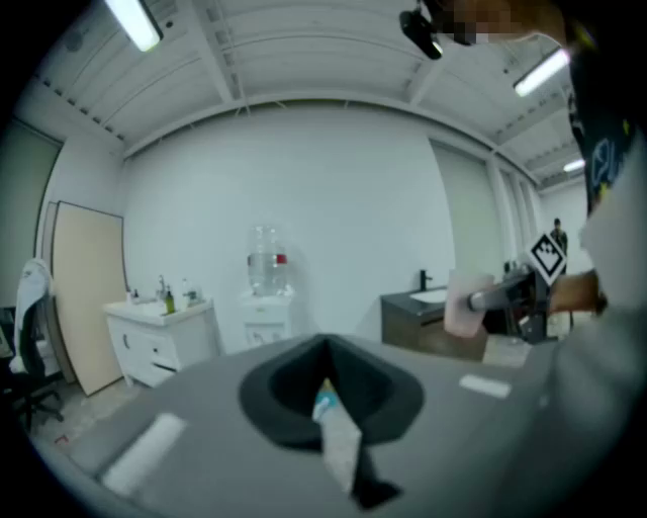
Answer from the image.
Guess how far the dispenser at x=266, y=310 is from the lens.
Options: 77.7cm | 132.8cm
77.7cm
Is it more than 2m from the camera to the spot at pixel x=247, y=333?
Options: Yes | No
No
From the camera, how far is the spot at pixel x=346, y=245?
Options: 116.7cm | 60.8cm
116.7cm
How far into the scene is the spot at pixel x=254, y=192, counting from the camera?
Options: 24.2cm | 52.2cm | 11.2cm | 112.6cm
112.6cm
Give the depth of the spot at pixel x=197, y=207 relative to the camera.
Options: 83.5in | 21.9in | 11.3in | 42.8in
42.8in
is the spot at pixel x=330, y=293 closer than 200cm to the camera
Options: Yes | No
Yes
